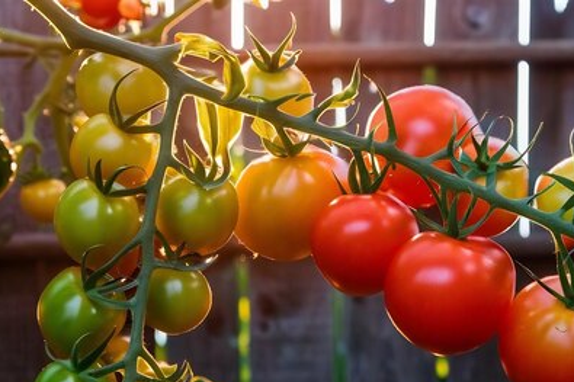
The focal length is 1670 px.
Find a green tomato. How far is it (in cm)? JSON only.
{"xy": [74, 315], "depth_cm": 47.6}
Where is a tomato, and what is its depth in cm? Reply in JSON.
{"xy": [567, 344], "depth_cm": 49.7}
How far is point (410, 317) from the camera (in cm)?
51.2
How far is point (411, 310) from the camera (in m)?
0.509
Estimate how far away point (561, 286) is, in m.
0.498
